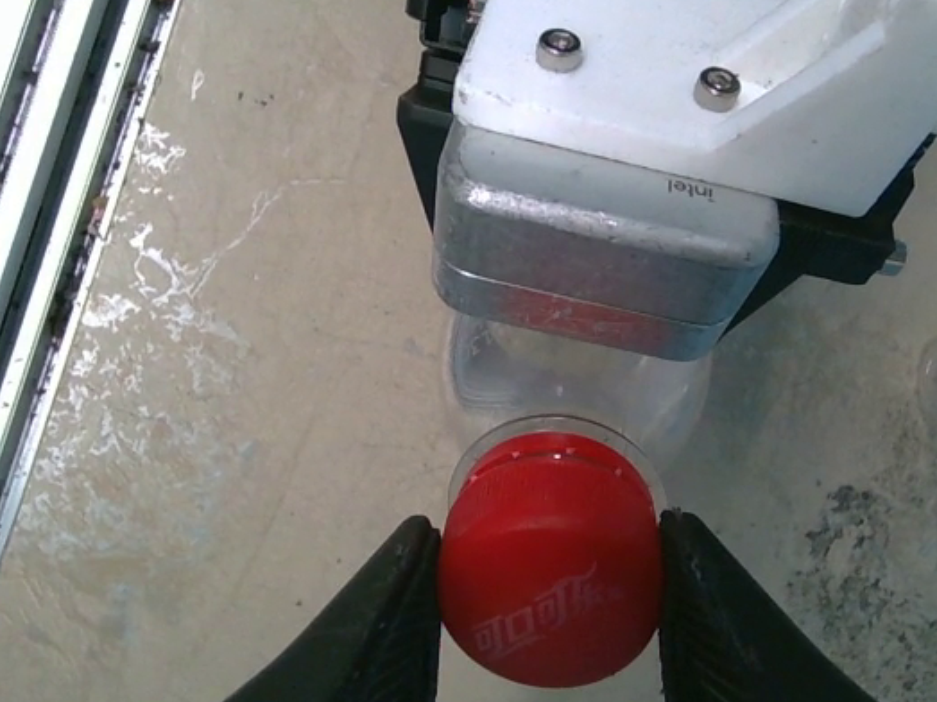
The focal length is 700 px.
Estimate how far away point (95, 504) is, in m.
0.281
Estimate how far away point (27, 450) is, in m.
0.274
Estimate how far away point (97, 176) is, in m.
0.274
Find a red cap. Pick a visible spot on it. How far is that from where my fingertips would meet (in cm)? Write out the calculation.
Where the fingertips would meet: pixel (550, 548), depth ≈ 9.6 cm
Red cap: pixel (549, 554), depth ≈ 8.8 cm
Ahead = object depth - fingertip depth = 8.8 - 9.6 = -0.8 cm
Right of the fingertips ≈ 0.0 cm
Down from the fingertips ≈ -0.2 cm
Straight-line distance = √(ahead² + right² + down²) = √((-0.8)² + 0.0² + (-0.2)²) = 0.8 cm
